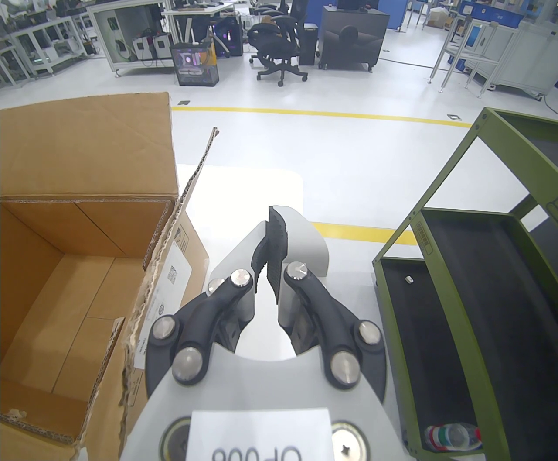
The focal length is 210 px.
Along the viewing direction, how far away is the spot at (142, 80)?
2765 mm
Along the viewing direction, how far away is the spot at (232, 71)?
2866 mm
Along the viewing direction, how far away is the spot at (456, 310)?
471 mm
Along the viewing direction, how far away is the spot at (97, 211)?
293 mm
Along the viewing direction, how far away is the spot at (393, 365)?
751 mm
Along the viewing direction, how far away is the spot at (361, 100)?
2227 mm
